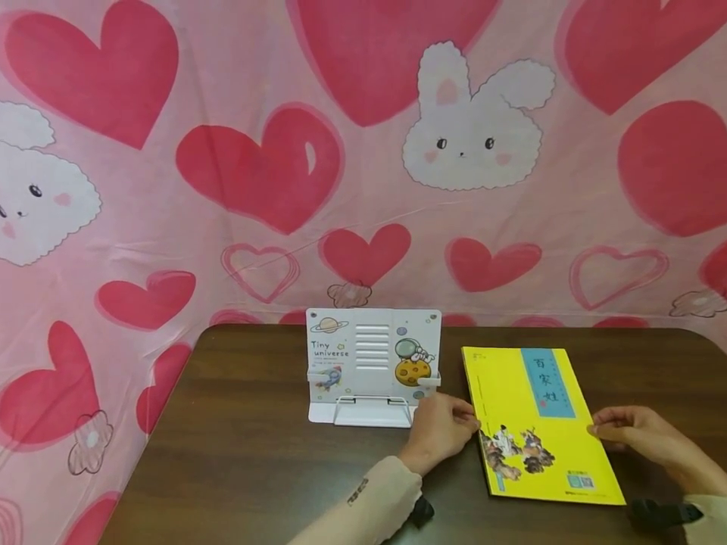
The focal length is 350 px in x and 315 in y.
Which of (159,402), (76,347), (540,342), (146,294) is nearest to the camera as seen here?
(76,347)

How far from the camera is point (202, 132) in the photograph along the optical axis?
16.93 inches

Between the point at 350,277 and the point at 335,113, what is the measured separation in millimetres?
317

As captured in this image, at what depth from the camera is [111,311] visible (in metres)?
0.515

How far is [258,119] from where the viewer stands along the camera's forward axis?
1.562 feet

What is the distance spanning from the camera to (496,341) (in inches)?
28.60

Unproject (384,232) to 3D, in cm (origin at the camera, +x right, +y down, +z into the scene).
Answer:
(3.5, -7.6, 59.6)

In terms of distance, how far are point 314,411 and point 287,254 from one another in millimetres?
302

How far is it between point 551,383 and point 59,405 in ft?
2.257

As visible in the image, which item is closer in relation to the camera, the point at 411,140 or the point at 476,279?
the point at 411,140

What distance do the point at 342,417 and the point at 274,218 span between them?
381 millimetres

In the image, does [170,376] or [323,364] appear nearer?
[323,364]

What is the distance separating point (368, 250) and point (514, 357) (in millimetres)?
318

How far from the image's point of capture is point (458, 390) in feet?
2.296

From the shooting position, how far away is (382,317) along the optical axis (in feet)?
1.814

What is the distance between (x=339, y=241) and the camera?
1.983 feet

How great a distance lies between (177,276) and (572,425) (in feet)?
2.165

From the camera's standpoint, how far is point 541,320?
2.431ft

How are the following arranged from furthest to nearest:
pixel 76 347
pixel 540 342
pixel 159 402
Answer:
1. pixel 540 342
2. pixel 159 402
3. pixel 76 347

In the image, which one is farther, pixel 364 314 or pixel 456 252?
pixel 456 252

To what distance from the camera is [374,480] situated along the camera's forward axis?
42.1 centimetres

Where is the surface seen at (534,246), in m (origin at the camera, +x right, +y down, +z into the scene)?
(0.276, -0.048, 0.604)

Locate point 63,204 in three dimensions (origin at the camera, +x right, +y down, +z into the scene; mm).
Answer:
(-381, -96, 410)
